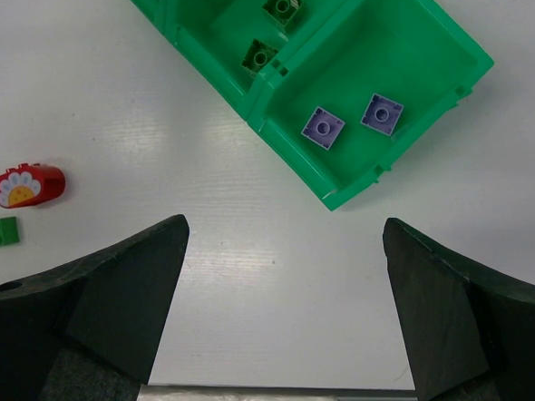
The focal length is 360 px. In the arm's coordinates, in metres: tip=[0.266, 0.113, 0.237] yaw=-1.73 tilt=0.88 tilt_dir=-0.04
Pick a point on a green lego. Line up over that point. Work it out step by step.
Green lego: at (8, 224)
Where the gripper would land: (322, 201)
Error right in the image: about -0.363 m
Error up in the image: about -0.030 m
Image right, in the arm's axes = (cos(yaw), sin(yaw)) = (cos(-1.73), sin(-1.73)) = (-0.159, -0.987)
Image up, in the arm's axes = (-sin(yaw), cos(yaw)) = (0.987, -0.159)
Move = error right * image right + error up * image up = -0.363 * (-0.159, -0.987) + (-0.030) * (0.987, -0.159) = (0.028, 0.363) m
Goal = tip + move = (0.266, 0.113) + (0.028, 0.363) = (0.294, 0.476) m
Length of the move = sqrt(0.028^2 + 0.363^2) = 0.364 m
Lined up to begin with (within 0.02 m)? 0.364 >= 0.02, so no
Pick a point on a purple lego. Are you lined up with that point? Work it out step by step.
Purple lego: at (324, 126)
Where the gripper would land: (322, 201)
Error right in the image: about 0.001 m
Error up in the image: about 0.072 m
Image right, in the arm's axes = (cos(yaw), sin(yaw)) = (cos(-1.73), sin(-1.73)) = (-0.159, -0.987)
Image up, in the arm's axes = (-sin(yaw), cos(yaw)) = (0.987, -0.159)
Move = error right * image right + error up * image up = 0.001 * (-0.159, -0.987) + 0.072 * (0.987, -0.159) = (0.071, -0.012) m
Goal = tip + move = (0.266, 0.113) + (0.071, -0.012) = (0.337, 0.101) m
Length of the move = sqrt(0.071^2 + (-0.012)^2) = 0.072 m
Lined up (within 0.02 m)? 0.072 >= 0.02, so no
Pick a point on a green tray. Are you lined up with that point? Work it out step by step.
Green tray: at (366, 34)
Where the gripper would land: (322, 201)
Error right in the image: about 0.043 m
Error up in the image: about 0.162 m
Image right, in the arm's axes = (cos(yaw), sin(yaw)) = (cos(-1.73), sin(-1.73)) = (-0.159, -0.987)
Image up, in the arm's axes = (-sin(yaw), cos(yaw)) = (0.987, -0.159)
Move = error right * image right + error up * image up = 0.043 * (-0.159, -0.987) + 0.162 * (0.987, -0.159) = (0.153, -0.068) m
Goal = tip + move = (0.266, 0.113) + (0.153, -0.068) = (0.419, 0.045) m
Length of the move = sqrt(0.153^2 + (-0.068)^2) = 0.167 m
Lined up (within 0.02 m)? 0.167 >= 0.02, so no
